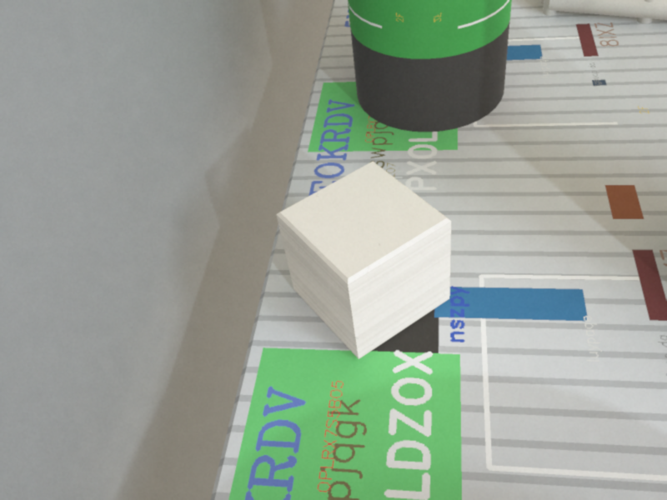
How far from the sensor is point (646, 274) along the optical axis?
25.5 centimetres

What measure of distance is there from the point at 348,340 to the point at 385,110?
13.6cm

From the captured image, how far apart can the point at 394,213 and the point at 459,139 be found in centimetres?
10.8

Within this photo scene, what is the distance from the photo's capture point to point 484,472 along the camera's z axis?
209mm

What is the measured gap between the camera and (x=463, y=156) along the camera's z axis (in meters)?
0.314

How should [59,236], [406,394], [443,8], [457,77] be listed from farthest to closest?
1. [457,77]
2. [443,8]
3. [406,394]
4. [59,236]

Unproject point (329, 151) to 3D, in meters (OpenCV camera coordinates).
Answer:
(-0.002, -0.048, 0.328)

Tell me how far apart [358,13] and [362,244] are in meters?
0.134

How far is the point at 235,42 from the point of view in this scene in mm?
381

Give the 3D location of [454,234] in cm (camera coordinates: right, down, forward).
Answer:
(5.0, -0.6, 28.0)

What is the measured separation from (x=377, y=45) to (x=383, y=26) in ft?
0.037

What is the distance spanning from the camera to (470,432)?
21.9 cm

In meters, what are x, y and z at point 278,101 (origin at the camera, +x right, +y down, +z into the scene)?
(-0.039, -0.105, 0.479)

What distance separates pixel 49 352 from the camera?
0.668 ft

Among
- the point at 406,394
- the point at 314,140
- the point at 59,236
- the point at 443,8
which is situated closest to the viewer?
the point at 59,236

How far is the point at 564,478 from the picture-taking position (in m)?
0.205

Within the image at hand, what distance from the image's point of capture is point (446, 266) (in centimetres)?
24.1

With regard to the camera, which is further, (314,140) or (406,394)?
(314,140)

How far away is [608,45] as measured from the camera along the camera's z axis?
36.4cm

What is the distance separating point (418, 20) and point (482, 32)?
0.101 feet

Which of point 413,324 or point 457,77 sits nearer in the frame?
point 413,324

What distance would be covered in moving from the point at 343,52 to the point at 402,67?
0.299 feet
